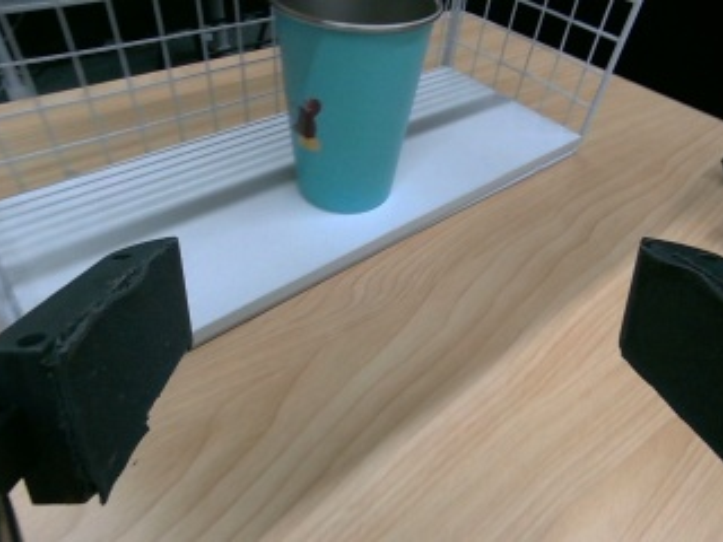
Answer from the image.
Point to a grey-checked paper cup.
grey-checked paper cup not found
